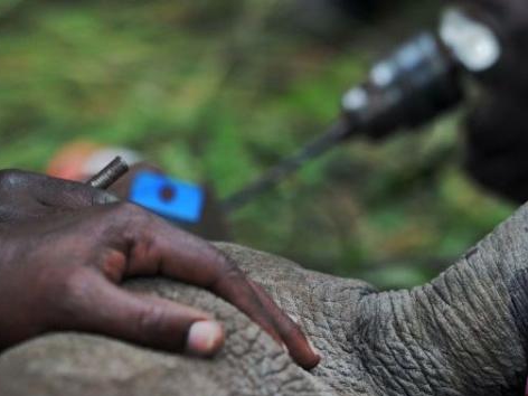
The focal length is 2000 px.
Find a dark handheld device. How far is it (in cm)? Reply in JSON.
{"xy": [398, 91], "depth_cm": 143.5}
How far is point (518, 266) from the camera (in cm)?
97.7
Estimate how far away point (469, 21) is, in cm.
145.0
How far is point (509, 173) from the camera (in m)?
1.508
